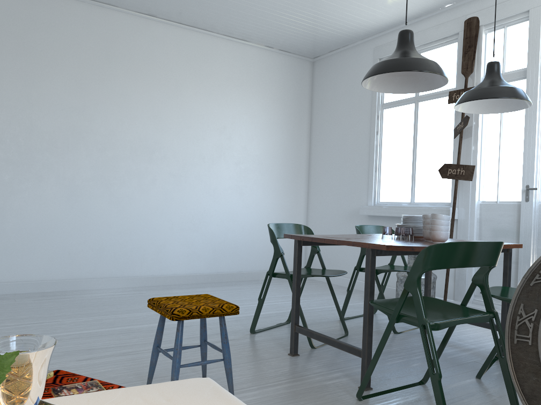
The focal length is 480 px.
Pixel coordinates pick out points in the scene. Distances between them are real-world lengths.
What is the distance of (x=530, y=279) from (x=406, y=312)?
2.14 feet

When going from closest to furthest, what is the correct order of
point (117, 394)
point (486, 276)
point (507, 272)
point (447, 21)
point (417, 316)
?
point (117, 394) → point (417, 316) → point (486, 276) → point (507, 272) → point (447, 21)

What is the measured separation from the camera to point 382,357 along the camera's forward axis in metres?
3.68

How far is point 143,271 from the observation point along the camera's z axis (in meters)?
6.48

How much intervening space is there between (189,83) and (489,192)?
13.8 ft

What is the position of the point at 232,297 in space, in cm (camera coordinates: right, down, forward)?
(-48, 118, 593)

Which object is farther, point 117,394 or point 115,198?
point 115,198

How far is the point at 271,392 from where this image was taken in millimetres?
2863

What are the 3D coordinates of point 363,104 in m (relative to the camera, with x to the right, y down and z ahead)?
(1.36, -1.44, 7.01)

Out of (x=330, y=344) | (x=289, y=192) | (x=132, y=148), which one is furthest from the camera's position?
(x=289, y=192)

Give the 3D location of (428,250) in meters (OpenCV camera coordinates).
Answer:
(0.80, 0.25, 2.41)

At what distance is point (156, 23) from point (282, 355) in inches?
195

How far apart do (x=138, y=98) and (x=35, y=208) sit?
75.8 inches

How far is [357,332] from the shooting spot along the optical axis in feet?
14.4

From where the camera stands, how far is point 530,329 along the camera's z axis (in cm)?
238

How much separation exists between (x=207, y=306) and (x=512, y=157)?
4.02 meters

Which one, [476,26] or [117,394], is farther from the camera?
[476,26]

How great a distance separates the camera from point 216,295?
599 cm

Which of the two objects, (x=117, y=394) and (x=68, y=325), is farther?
(x=68, y=325)

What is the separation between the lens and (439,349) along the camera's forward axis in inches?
119

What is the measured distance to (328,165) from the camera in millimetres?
7593

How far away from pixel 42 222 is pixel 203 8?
11.0 feet

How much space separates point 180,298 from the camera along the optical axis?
284 centimetres
